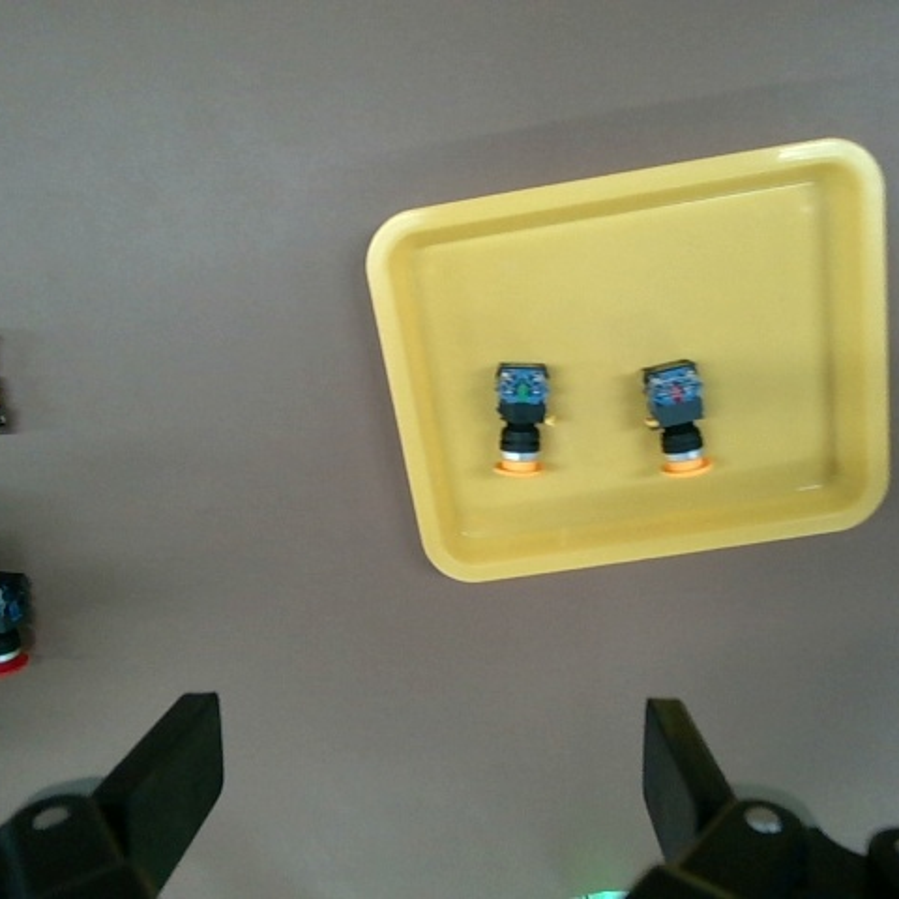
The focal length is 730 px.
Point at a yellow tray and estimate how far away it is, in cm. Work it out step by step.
Position in the image: (736, 263)
Edge pixels: (396, 404), (884, 326)
Span in pixels = √((884 − 396)² + (404 − 326)²) = 494 px
True span ≈ 33.6 cm
Distance from the camera = focal length × true span ÷ span in pixels = 730 × 33.6 ÷ 494 = 49.7 cm
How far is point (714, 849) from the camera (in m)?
0.099
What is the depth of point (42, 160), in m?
0.495
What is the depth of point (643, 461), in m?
0.537
